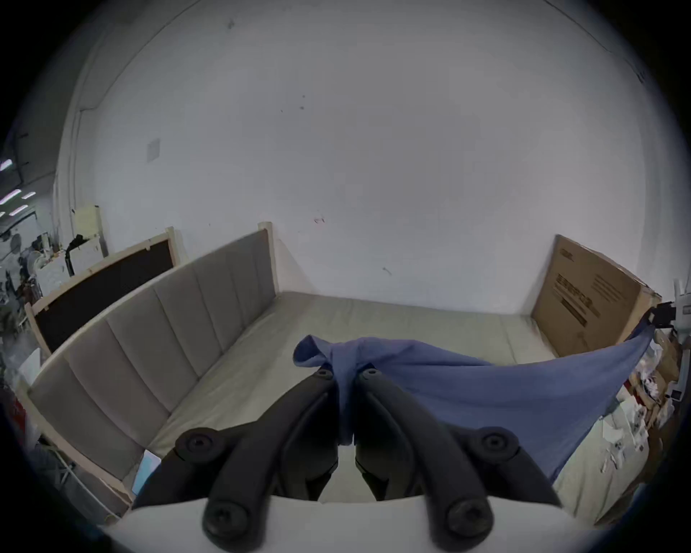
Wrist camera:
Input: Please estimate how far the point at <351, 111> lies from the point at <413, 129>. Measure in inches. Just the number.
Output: 10.8
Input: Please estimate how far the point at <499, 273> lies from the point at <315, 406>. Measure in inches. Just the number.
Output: 43.7
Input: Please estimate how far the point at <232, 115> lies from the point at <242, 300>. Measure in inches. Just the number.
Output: 38.2
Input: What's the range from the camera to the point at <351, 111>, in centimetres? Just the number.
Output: 68.6
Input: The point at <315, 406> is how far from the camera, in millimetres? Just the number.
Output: 70
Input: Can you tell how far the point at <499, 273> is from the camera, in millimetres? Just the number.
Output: 848
